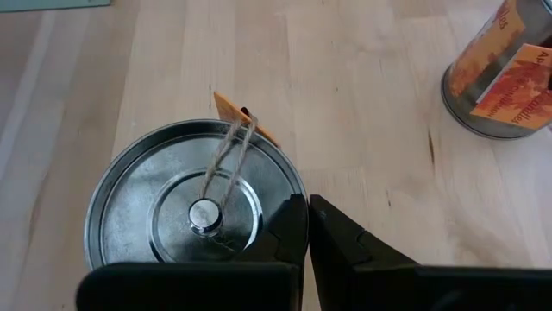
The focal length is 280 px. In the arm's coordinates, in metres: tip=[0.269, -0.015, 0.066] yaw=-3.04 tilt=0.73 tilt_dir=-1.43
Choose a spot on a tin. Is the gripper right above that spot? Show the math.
Tin: at (152, 224)
Spot straight below the gripper: (299, 234)
Offset right in the picture ≈ -0.067 m
Offset up in the picture ≈ -0.004 m
Picture right, in the arm's axes = (cos(yaw), sin(yaw)) = (cos(-3.04), sin(-3.04)) = (-0.995, -0.101)
Picture up, in the arm's axes = (-sin(yaw), cos(yaw)) = (0.101, -0.995)
Move = offset right × picture right + offset up × picture up = -0.067 × (-0.995, -0.101) + (-0.004) × (0.101, -0.995) = (0.066, 0.011) m
Target = tip + move = (0.269, -0.015) + (0.066, 0.011) = (0.335, -0.004) m
Length of the move = √(0.066² + 0.011²) = 0.067 m
Lined up (within 0.02 m)? 0.067 ≥ 0.02, so no
